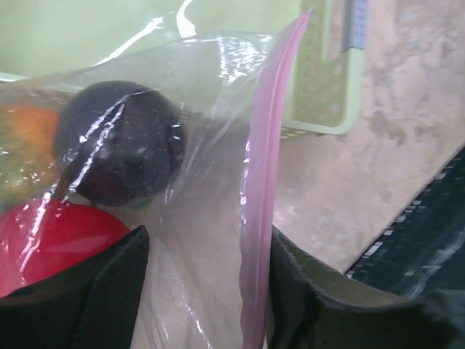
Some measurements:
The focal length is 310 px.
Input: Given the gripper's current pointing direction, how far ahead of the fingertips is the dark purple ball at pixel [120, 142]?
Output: 2 cm.
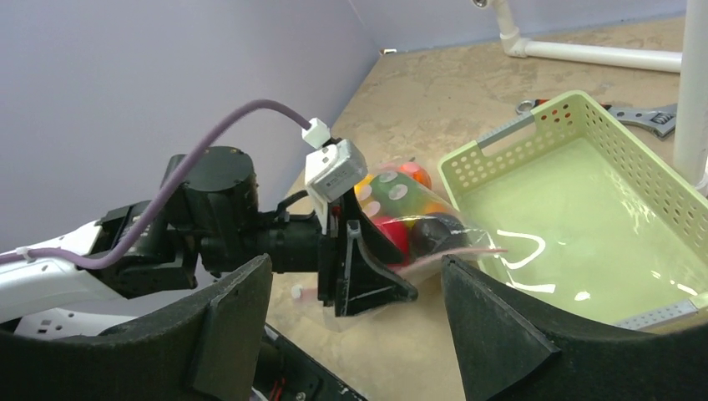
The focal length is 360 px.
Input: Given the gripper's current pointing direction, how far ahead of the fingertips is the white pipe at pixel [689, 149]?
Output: 18 cm.
